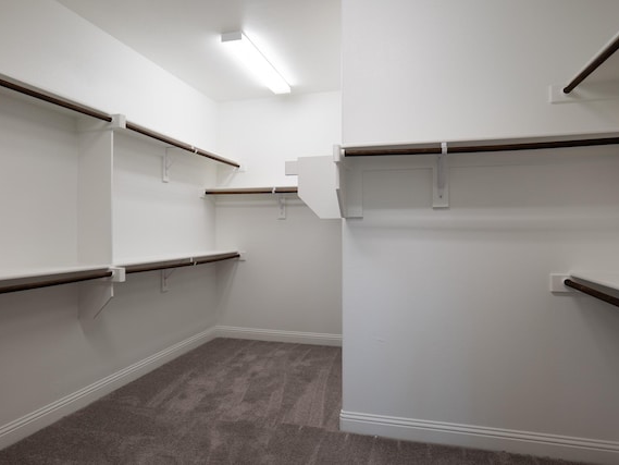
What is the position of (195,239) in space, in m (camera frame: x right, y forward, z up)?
(-1.13, 3.60, -0.06)

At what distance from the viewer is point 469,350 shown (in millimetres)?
1985

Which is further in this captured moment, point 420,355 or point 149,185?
point 149,185

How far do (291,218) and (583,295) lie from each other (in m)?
2.53

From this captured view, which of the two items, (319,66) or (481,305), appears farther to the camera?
(319,66)

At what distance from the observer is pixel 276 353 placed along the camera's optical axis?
3.45 m

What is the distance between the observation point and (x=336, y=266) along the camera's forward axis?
3.67 meters

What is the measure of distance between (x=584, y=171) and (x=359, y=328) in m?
1.41

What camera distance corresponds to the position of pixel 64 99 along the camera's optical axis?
77.5 inches

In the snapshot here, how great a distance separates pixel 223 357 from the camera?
130 inches

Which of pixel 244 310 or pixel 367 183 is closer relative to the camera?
pixel 367 183

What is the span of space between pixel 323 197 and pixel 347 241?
0.32 metres

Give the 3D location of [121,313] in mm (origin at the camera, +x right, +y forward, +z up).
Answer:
(-1397, 2696, -596)

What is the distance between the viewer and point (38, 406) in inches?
81.5

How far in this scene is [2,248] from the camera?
1.88 m

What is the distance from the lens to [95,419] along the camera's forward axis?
7.17 ft

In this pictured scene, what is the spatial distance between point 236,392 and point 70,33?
102 inches

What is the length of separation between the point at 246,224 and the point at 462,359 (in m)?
2.54

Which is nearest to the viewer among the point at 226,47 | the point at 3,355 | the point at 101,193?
the point at 3,355

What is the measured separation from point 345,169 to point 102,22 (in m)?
1.93

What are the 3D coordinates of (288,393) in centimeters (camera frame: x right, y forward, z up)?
(-15, 259, -114)

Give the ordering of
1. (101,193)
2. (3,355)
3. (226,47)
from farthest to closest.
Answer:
1. (226,47)
2. (101,193)
3. (3,355)

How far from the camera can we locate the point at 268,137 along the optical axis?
3.86 metres
